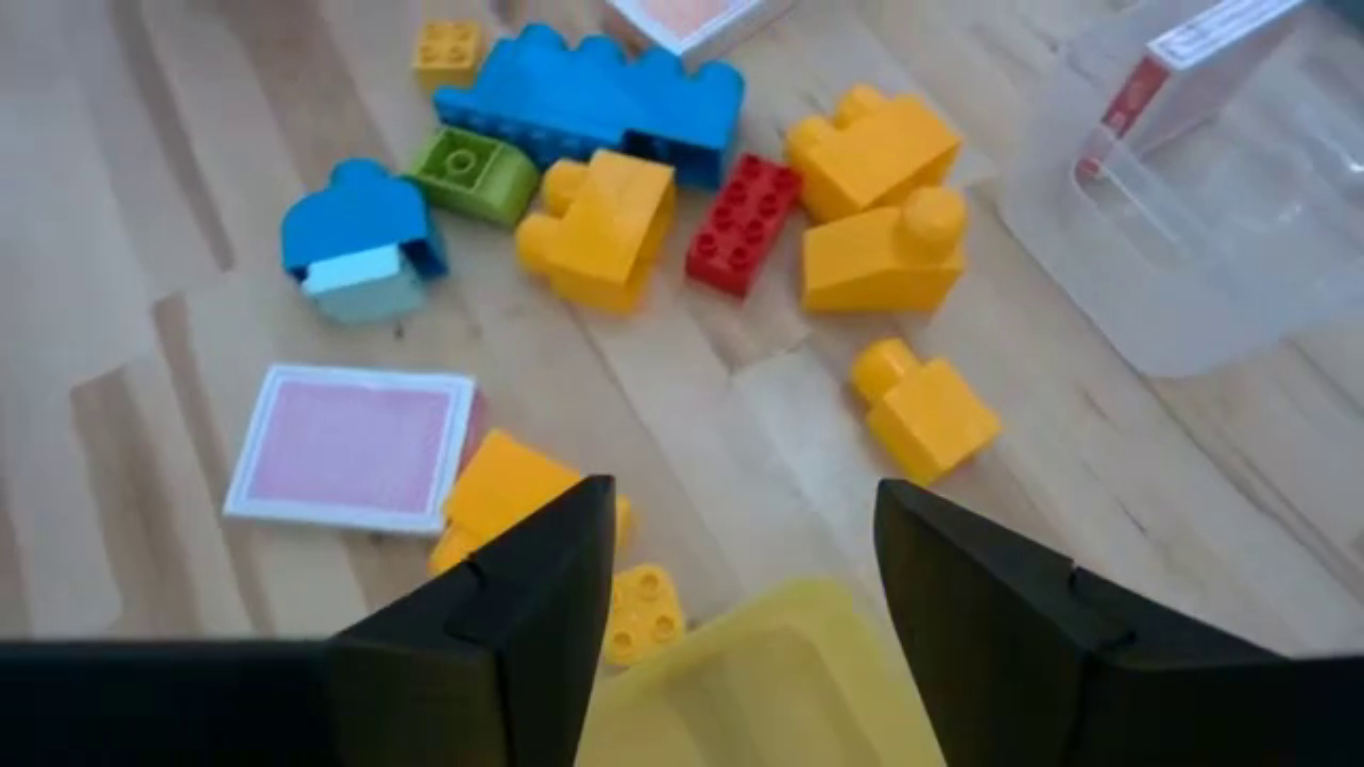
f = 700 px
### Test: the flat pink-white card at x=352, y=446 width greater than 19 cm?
No.

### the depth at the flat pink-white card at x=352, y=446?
281 mm.

